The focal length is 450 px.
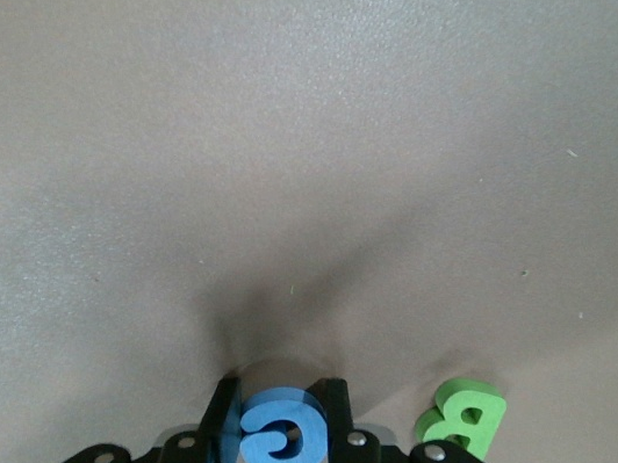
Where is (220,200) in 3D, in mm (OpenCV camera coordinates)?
(-28, -10, 143)

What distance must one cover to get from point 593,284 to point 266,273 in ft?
0.376

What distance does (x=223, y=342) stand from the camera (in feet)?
0.500

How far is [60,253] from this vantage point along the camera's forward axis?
0.470 feet

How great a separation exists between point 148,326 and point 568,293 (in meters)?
0.146

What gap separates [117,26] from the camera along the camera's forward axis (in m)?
0.131

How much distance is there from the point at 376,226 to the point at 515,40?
72mm

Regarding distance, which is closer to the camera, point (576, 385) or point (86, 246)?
point (86, 246)

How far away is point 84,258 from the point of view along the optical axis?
144 mm

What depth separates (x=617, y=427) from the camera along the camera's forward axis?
0.555ft

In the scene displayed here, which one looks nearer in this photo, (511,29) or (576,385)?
(511,29)

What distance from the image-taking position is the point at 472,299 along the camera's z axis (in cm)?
15.5

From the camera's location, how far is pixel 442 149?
0.144 meters

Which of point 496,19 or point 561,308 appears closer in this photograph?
point 496,19

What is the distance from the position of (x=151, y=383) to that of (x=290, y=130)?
0.098 m

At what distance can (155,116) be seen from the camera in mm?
137

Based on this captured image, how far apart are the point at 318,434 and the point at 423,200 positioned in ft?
0.275

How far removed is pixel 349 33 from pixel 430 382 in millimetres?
121

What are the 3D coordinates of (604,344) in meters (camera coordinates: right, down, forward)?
(0.108, 0.041, 0.162)

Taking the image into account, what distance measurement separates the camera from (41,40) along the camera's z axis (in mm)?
131

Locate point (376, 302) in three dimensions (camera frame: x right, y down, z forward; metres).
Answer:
(0.023, 0.024, 0.153)
